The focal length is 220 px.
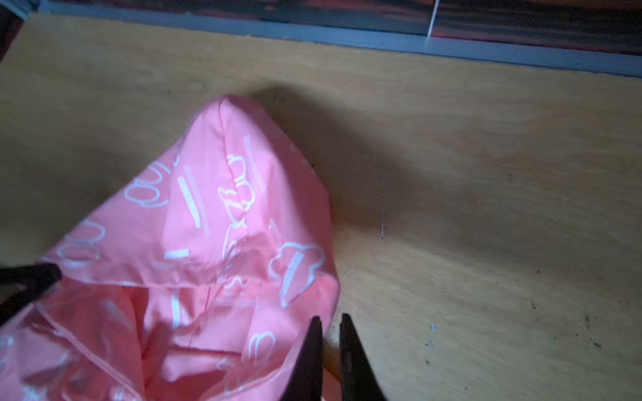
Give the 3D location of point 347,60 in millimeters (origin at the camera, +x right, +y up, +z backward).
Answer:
(26, 133, -233)

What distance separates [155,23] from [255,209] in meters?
0.32

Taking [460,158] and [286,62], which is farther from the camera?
[286,62]

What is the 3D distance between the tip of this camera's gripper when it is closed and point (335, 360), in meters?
0.10

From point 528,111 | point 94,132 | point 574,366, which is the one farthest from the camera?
point 94,132

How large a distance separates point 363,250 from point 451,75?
6.71 inches

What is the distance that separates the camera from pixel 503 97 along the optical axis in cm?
19.4

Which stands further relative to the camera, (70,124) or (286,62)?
(70,124)

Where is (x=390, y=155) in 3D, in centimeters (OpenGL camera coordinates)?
(6.0, 3.6, -20.0)

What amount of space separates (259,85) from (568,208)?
0.957ft

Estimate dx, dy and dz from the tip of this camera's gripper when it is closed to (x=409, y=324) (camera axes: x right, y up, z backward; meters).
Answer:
(0.064, -0.037, -0.072)

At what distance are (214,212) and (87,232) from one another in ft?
0.36

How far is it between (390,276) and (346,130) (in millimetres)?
127

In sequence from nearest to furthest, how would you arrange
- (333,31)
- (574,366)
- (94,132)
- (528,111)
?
(574,366) < (528,111) < (333,31) < (94,132)

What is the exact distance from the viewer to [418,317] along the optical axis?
16.8 centimetres

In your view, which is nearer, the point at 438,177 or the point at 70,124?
the point at 438,177

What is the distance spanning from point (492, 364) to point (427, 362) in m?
0.04

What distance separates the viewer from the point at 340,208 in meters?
0.20

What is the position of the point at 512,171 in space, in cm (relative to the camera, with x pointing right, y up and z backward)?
(15.1, 2.0, -17.8)

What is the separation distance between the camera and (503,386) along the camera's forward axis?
0.15m

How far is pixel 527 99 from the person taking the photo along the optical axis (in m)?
0.19

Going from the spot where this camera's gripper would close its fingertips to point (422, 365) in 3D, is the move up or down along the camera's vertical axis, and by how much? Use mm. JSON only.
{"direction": "down", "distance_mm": 61}

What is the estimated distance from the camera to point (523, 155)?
0.18 metres

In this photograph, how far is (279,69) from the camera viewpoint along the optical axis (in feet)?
0.81

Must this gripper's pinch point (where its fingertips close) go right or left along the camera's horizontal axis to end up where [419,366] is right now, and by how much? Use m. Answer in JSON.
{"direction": "right", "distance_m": 0.069}

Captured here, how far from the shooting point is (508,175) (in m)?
0.18

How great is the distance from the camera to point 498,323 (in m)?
0.16
